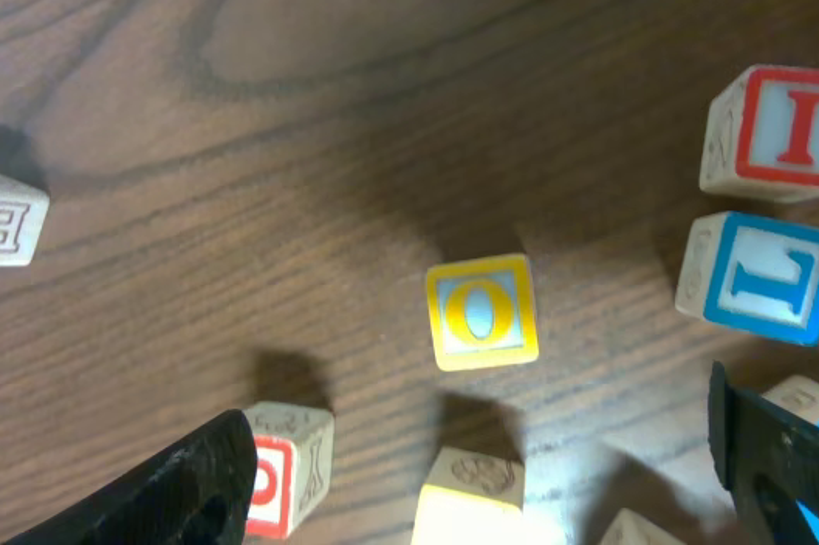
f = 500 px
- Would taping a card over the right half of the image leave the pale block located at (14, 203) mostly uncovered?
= yes
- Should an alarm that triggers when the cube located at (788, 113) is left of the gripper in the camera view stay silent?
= yes
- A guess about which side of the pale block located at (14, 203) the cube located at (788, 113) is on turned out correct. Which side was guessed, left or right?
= right
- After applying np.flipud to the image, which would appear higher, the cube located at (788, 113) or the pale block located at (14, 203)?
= the pale block
